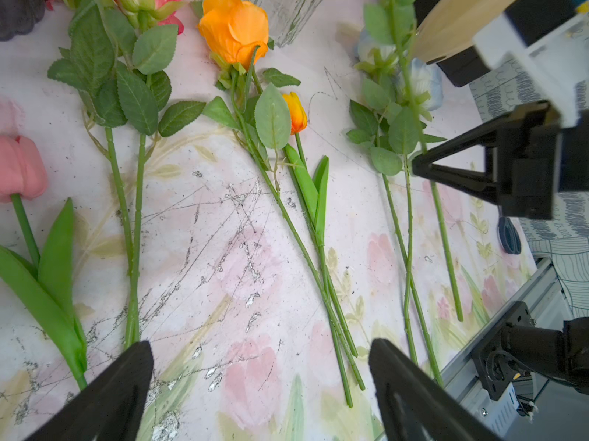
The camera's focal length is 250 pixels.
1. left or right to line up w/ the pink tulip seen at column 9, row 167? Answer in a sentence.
With the gripper as reference, the pink tulip seen at column 9, row 167 sits to the left.
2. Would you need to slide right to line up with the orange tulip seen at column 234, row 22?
No.
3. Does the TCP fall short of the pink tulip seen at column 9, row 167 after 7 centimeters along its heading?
Yes.
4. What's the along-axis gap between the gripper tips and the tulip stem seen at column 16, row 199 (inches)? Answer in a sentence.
Along the tool axis, the tulip stem seen at column 16, row 199 sits beyond the tool tip by 3.7 inches.
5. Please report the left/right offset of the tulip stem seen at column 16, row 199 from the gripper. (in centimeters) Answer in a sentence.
To be in line with the tulip stem seen at column 16, row 199, the fingertips should slide 16.8 centimeters left.
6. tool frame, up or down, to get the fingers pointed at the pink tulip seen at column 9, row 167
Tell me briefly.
You'd move up.
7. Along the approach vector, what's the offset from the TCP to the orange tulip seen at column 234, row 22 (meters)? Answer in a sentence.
The remaining forward travel before the fingers are even with the orange tulip seen at column 234, row 22 is 0.221 meters.
